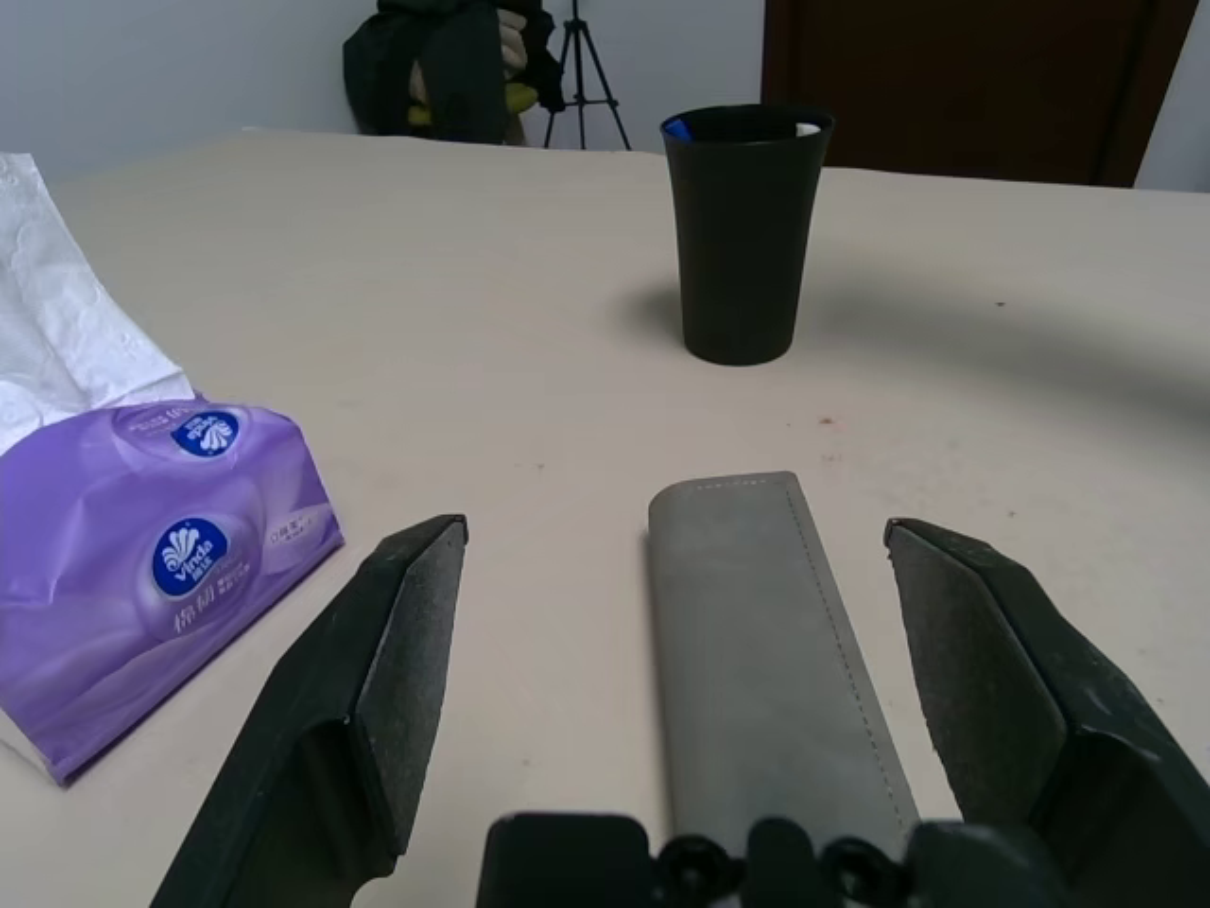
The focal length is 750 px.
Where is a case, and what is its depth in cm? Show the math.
Position in the image: (764, 661)
Opposite edges: (656, 681), (863, 660)
Apparent size = √((863 - 656)² + (681 - 660)²) = 208 px
Real size ≈ 5.8 cm
Distance = focal length · real size / apparent size = 750 · 5.8 / 208 = 20.9 cm
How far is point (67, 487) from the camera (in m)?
0.220
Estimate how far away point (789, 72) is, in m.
1.988
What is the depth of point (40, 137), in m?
1.167
